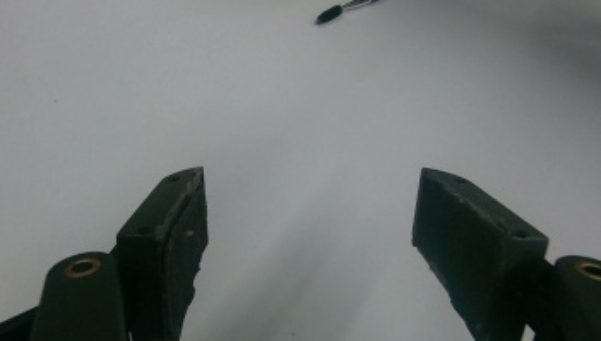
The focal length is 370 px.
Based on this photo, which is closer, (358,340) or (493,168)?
(358,340)

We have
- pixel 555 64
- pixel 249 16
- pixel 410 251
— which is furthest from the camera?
pixel 555 64

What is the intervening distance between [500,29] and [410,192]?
188mm

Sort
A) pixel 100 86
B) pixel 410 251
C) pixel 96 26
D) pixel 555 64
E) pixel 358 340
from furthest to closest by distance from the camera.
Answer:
1. pixel 555 64
2. pixel 96 26
3. pixel 100 86
4. pixel 410 251
5. pixel 358 340

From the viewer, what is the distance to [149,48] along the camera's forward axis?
0.235 m

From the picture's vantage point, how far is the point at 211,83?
22.7cm

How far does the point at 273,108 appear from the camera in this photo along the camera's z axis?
0.735 ft

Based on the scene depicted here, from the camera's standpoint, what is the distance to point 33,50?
0.219 m

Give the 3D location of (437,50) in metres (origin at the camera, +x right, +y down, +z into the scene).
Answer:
(0.100, -0.088, 0.278)

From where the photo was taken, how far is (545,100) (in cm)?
26.6

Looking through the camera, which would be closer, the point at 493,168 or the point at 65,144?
the point at 65,144

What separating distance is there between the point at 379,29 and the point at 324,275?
194mm

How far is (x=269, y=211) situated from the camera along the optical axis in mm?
186

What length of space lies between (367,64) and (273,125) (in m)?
0.088

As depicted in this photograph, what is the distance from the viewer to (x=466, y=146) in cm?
23.1

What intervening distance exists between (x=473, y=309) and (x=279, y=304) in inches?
3.94

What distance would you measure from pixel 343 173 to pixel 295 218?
0.129 feet

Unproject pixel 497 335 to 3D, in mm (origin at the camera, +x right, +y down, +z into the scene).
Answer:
(39, 32, 75)

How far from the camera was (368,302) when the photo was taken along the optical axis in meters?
0.170

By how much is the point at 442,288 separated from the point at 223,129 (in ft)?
0.459

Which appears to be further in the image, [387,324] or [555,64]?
[555,64]

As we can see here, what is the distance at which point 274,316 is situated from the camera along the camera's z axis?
15.9 centimetres

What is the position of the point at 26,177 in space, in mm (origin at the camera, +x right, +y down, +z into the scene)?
(-135, 3, 175)
